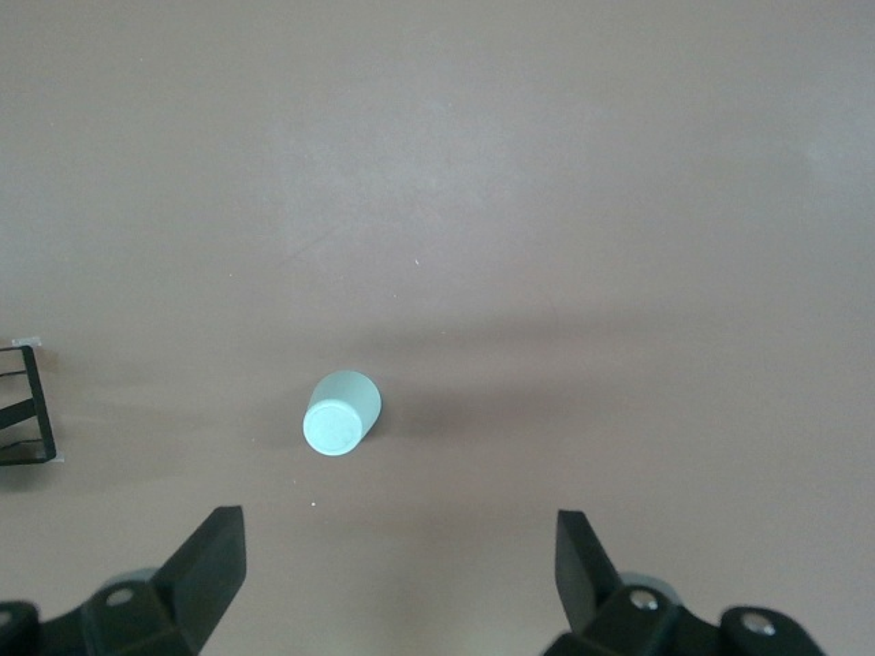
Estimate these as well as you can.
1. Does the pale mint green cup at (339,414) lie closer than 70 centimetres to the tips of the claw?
Yes.
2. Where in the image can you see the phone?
Not in this picture.
